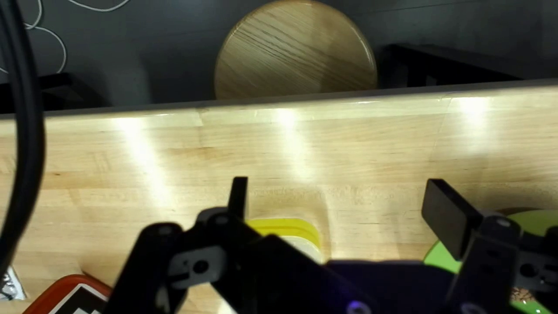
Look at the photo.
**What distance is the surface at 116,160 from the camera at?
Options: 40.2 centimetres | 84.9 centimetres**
40.2 centimetres

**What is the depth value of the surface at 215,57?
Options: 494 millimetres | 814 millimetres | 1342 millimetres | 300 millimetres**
1342 millimetres

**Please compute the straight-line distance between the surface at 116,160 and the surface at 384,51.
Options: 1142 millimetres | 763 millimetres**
1142 millimetres

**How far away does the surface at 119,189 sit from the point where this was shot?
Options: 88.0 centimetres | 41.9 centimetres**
41.9 centimetres

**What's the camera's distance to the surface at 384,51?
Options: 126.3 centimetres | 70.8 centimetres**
126.3 centimetres

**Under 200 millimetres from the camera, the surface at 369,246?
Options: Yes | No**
No

